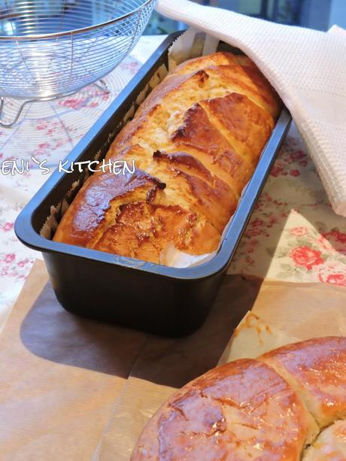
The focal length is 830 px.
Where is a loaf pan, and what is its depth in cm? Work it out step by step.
Position in the image: (125, 274)
Edge pixels: (116, 322), (177, 33)
Size in pixels = √((177 - 116)² + (322 - 33)²) = 295 px
True size ≈ 19.0 cm
Depth = focal length × true size / size in pixels = 830 × 19.0 / 295 = 53.5 cm
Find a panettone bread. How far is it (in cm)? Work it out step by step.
Position in the image: (177, 163)
Edge pixels: (101, 249), (259, 73)
Size in pixels = √((259 - 101)² + (249 - 73)²) = 237 px
True size ≈ 16.9 cm
Depth = focal length × true size / size in pixels = 830 × 16.9 / 237 = 59.2 cm
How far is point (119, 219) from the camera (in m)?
0.543
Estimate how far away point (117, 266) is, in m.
0.505
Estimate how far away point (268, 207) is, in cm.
66.3
